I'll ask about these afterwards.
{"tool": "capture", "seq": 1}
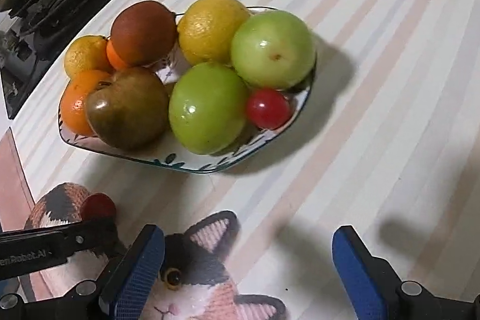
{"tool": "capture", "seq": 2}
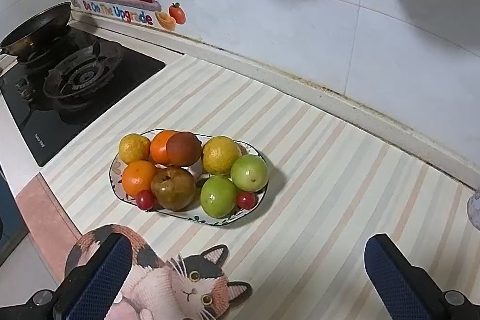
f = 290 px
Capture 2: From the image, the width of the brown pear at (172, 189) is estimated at 0.065 meters.
